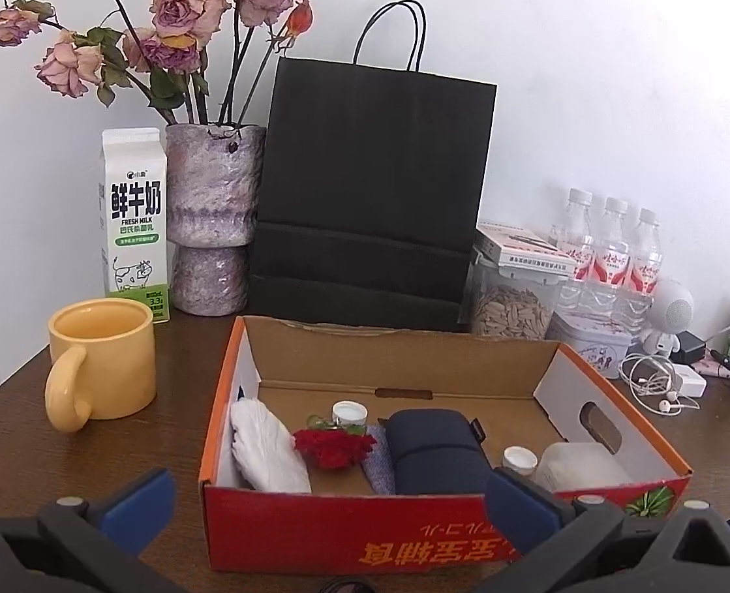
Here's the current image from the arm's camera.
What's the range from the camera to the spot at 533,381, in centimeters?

49.9 centimeters

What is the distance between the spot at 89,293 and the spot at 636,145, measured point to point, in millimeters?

889 millimeters

